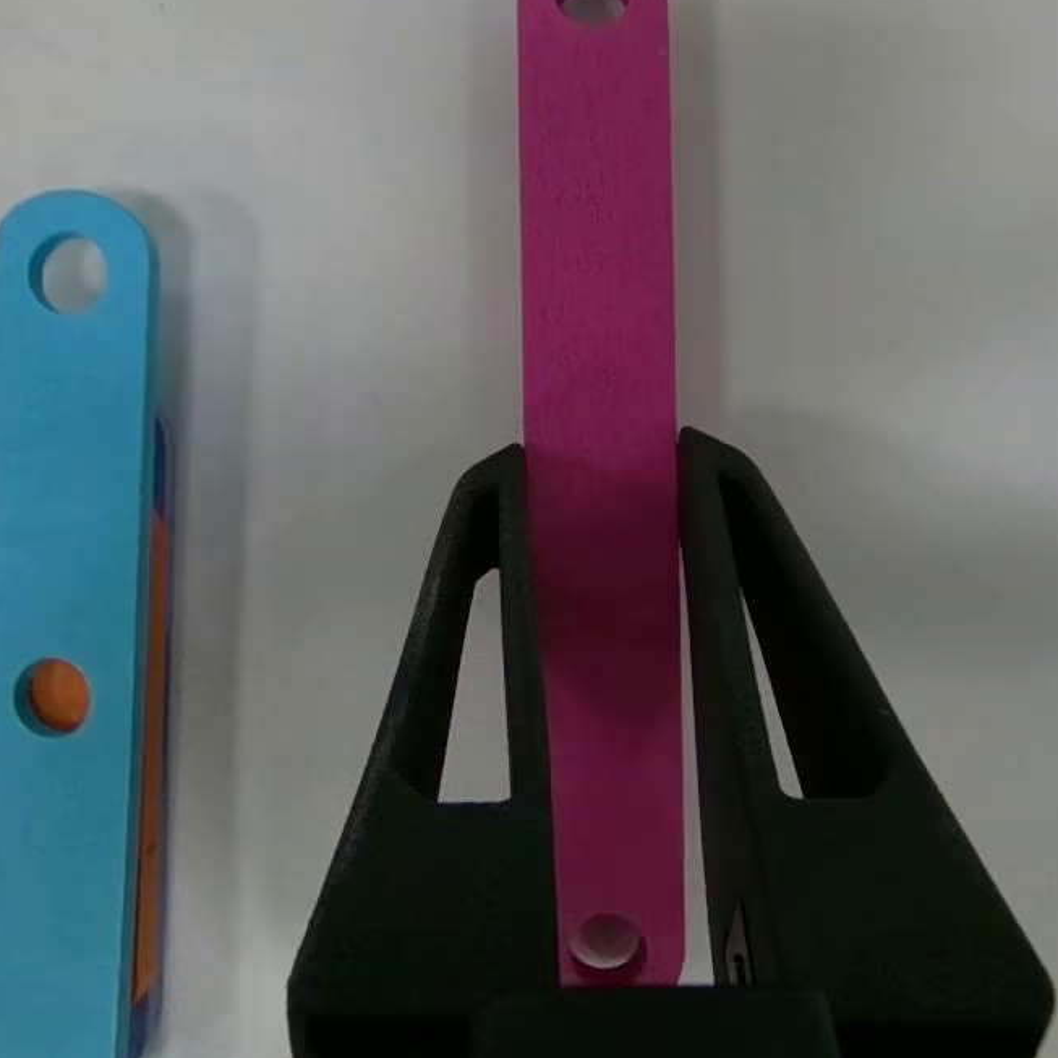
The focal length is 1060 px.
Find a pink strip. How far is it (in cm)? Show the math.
Pixel: (600, 332)
Endpoints: (525, 457), (676, 453)
Apparent size = √((676 - 525)² + (457 - 453)²) = 151 px
Real size ≈ 1.7 cm
Distance = focal length × real size / apparent size = 1060 × 1.7 / 151 = 11.9 cm
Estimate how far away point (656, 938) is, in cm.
12.2
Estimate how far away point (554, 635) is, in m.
0.123
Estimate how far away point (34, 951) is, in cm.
12.3
